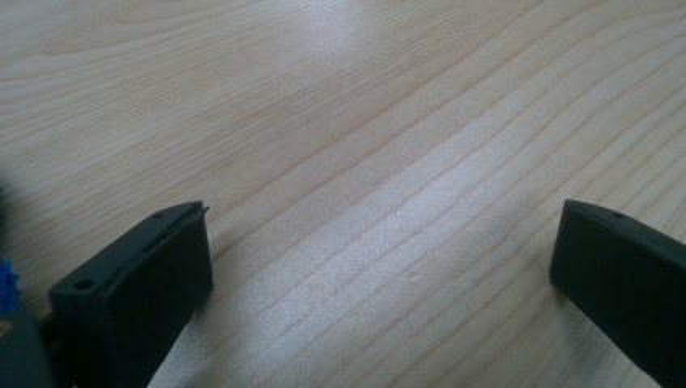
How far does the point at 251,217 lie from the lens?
0.104 meters

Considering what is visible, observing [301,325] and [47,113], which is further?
[47,113]

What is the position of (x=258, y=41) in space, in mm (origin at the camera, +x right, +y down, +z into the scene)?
(-33, -60, 136)

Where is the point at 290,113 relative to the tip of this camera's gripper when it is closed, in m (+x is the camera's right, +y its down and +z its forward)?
(-0.028, -0.035, 0.007)

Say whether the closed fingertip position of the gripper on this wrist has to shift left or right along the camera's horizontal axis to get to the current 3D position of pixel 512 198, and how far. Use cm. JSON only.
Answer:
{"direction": "right", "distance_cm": 4.2}

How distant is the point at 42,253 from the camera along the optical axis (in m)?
0.100

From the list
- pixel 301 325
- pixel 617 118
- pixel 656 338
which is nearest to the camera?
pixel 656 338

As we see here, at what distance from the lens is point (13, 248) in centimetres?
10.0

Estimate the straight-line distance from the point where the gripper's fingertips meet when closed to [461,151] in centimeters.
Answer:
3.6

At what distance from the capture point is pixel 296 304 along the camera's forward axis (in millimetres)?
93

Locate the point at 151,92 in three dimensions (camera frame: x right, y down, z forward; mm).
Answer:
(-69, -36, 125)

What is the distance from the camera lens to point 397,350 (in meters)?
0.088

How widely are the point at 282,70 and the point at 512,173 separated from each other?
0.088m

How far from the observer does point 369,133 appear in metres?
0.117

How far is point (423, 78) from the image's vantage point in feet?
0.419

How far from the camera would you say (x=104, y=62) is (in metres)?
0.132

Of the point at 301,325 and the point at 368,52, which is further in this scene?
the point at 368,52

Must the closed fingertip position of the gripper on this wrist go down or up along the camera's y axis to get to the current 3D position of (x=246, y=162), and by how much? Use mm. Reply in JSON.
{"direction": "up", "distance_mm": 18}

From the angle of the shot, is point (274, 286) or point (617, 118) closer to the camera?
point (274, 286)

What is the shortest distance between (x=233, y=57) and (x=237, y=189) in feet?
0.187

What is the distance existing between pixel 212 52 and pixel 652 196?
15.7 cm

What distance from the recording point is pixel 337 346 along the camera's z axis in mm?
89

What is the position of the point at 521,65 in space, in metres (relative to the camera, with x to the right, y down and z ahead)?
(0.067, -0.048, 0.130)

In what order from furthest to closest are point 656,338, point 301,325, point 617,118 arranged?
1. point 617,118
2. point 301,325
3. point 656,338

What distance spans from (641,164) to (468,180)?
57 mm

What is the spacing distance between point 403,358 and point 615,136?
10.1cm

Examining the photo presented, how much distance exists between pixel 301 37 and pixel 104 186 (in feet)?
0.288
